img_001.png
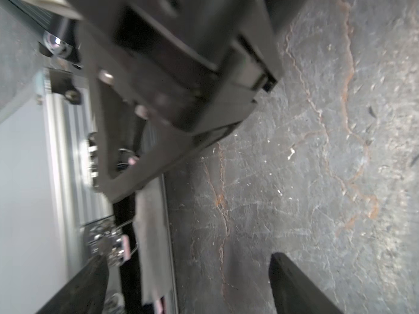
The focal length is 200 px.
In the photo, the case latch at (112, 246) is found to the left of the gripper.
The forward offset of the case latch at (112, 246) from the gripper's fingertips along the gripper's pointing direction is 2.6 cm.
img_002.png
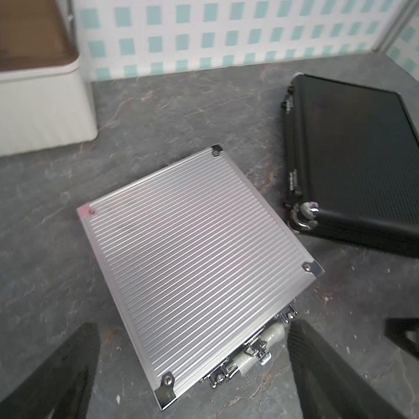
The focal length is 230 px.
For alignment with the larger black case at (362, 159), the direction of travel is right.
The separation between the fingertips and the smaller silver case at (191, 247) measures 15.7 cm.
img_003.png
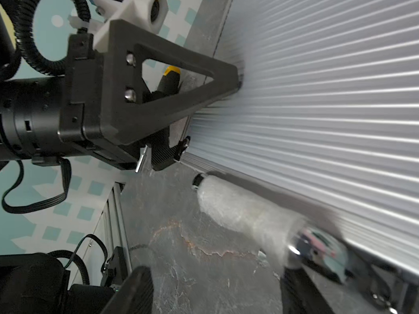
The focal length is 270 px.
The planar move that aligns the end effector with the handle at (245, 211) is 1.2 cm right and 1.8 cm up.
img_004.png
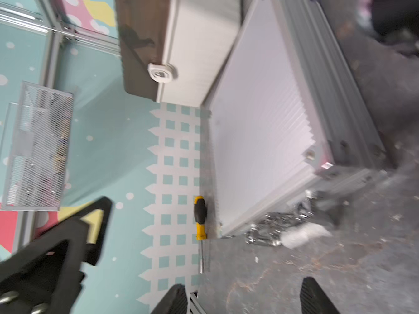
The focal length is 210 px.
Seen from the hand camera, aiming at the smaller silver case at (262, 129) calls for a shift up.
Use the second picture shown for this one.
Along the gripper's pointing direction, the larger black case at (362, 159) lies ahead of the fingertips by 26.8 cm.
